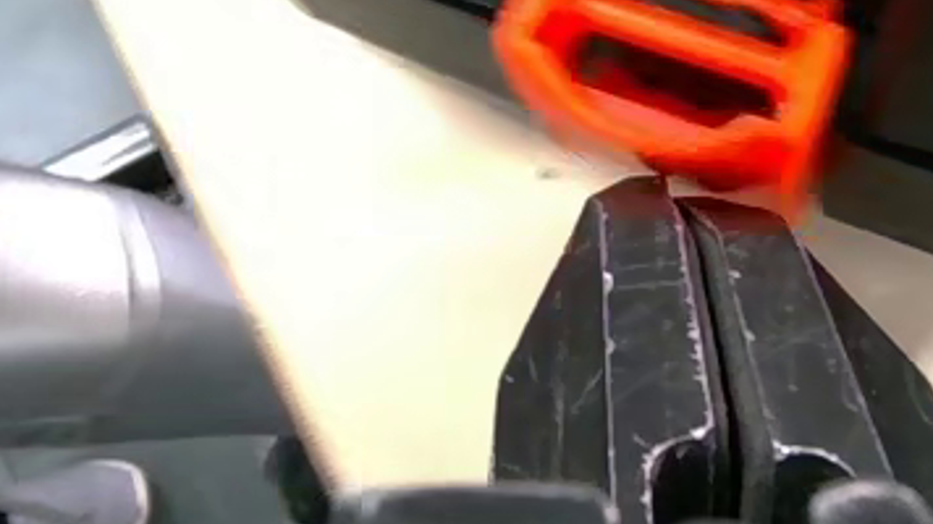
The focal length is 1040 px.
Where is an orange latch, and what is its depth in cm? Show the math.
Pixel: (680, 56)
Endpoints: (501, 6), (833, 113)
Size in the image = sqrt((833 - 501)**2 + (113 - 6)**2) = 349 px
Real size ~ 2.7 cm
Distance from the camera = focal length * real size / size in the image = 1040 * 2.7 / 349 = 8.0 cm
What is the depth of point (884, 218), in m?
0.099
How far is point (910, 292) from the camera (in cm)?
12.1
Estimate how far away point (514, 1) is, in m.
0.082
